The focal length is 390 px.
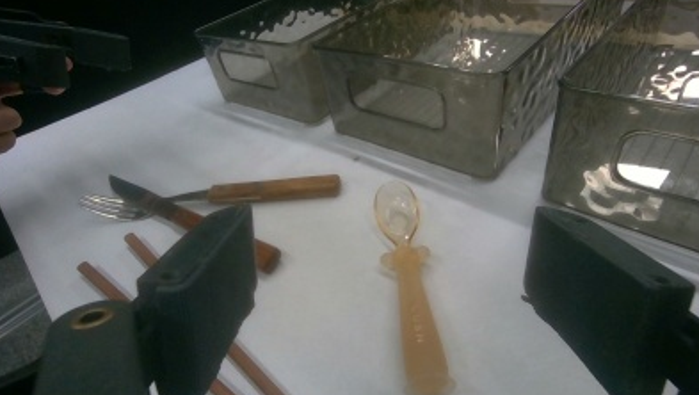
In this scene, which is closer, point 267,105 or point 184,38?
point 267,105

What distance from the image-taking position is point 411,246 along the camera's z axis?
0.228 metres

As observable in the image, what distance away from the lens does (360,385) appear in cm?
17.2

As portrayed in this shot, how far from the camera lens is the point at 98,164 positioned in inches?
14.69

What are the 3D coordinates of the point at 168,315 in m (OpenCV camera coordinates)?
(-0.029, 0.019, 0.063)

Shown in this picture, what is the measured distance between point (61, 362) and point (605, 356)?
0.088 meters

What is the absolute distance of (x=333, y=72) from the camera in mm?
294

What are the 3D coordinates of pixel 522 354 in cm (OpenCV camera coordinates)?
(7.7, 7.0, 16.9)

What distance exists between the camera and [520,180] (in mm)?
254

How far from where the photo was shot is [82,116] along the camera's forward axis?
0.468m

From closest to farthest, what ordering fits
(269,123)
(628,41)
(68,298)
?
1. (68,298)
2. (628,41)
3. (269,123)

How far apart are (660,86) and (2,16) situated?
0.500 meters

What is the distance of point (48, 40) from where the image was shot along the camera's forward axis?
0.914 feet

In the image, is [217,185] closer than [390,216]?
No

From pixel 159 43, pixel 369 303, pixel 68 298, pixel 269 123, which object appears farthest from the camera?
pixel 159 43

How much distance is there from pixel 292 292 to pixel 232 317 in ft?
0.463

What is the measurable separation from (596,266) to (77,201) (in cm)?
37.9

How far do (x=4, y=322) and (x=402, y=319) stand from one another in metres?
1.389

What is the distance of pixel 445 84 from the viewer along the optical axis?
9.10 inches

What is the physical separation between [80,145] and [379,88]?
1.094 ft

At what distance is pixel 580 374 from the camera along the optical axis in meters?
0.159

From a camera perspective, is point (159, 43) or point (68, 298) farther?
point (159, 43)

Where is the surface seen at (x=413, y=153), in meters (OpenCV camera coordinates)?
(0.048, -0.032, 0.287)
